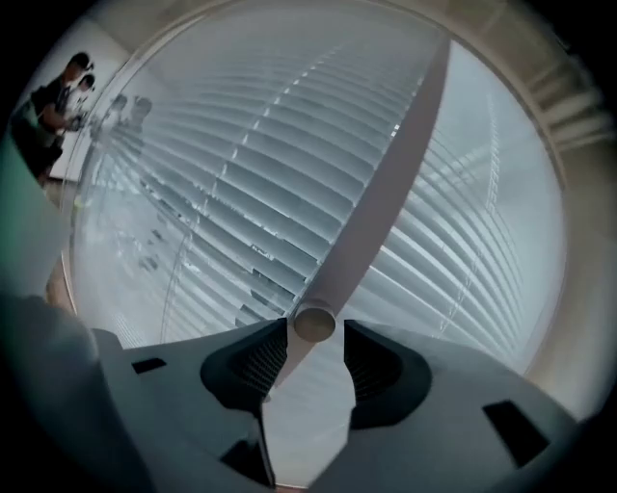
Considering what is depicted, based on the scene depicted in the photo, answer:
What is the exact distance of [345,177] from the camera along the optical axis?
0.13 meters

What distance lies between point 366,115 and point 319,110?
5.3 cm

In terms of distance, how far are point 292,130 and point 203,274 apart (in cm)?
19.9

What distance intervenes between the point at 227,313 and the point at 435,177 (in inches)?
11.65

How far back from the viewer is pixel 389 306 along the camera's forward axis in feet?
0.45

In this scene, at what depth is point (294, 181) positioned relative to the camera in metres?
0.14

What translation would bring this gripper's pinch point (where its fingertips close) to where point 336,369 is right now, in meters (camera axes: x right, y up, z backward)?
(0.041, -0.102, -0.040)

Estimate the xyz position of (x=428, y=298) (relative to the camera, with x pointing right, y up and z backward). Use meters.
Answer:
(0.137, -0.063, -0.135)

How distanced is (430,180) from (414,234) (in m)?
0.07

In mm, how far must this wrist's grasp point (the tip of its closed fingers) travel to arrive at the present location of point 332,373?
122

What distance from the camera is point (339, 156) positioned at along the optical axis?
13.1 cm

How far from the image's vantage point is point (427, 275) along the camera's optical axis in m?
0.13

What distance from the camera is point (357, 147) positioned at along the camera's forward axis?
0.13 metres

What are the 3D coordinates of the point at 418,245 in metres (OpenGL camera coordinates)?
(0.115, 0.000, -0.133)

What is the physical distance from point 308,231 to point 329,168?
0.07 metres

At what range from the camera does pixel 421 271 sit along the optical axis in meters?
0.13

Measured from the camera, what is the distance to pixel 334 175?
5.25 inches

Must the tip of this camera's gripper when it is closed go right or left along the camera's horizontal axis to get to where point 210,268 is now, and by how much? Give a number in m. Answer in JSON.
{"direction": "left", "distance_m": 0.113}

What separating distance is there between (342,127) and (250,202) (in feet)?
0.42

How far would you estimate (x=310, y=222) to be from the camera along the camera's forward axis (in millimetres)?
140

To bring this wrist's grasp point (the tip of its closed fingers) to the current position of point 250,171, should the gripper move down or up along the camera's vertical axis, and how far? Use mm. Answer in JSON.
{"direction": "up", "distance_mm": 132}

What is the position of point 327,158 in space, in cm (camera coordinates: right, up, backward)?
(1.7, 8.7, -13.3)
